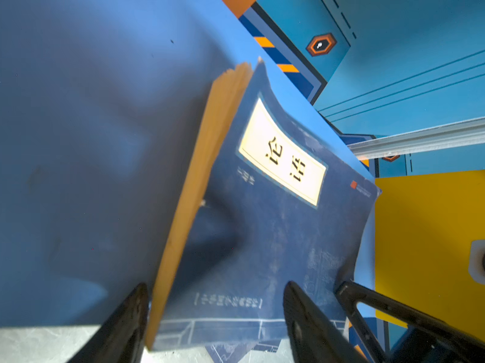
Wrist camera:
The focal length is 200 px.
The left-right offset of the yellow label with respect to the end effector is 33 mm to the right.
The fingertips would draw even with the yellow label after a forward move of 58 mm.
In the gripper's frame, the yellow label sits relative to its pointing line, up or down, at 47 mm up.
